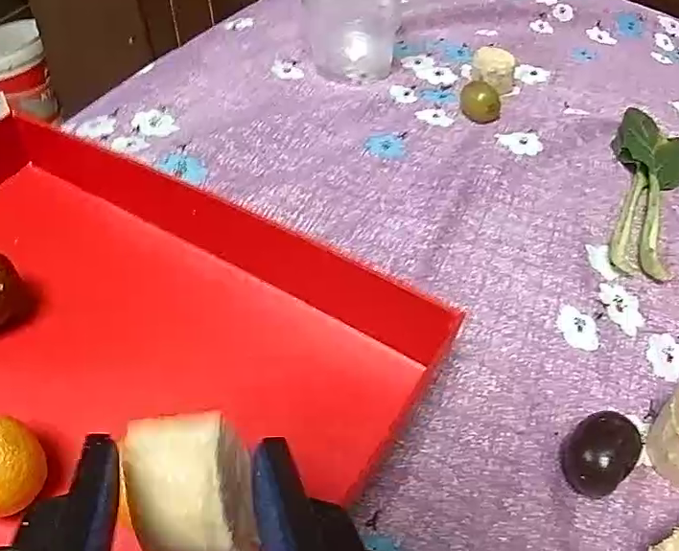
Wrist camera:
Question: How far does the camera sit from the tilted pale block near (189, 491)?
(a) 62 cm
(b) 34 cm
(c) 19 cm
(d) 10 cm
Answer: (d) 10 cm

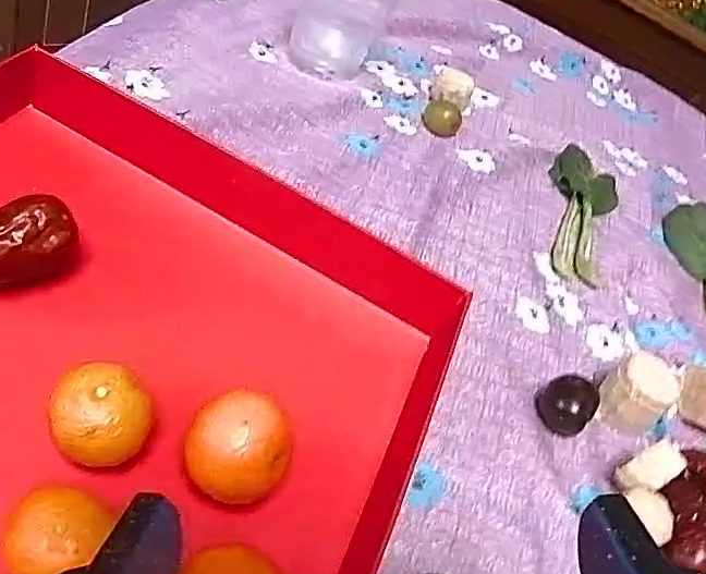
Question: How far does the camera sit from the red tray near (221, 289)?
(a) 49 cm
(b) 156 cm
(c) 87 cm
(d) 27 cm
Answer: (d) 27 cm

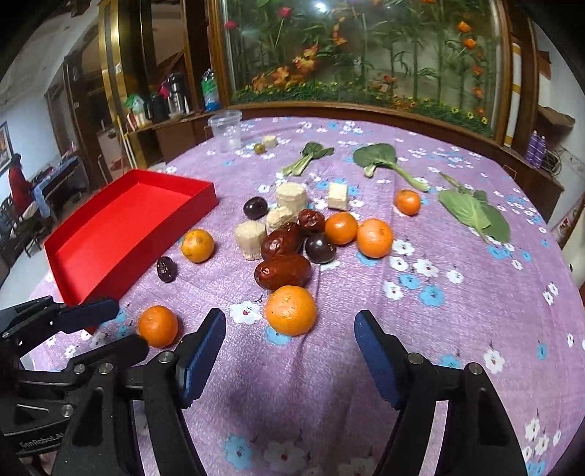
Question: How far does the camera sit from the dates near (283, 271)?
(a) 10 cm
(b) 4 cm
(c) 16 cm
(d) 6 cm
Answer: (c) 16 cm

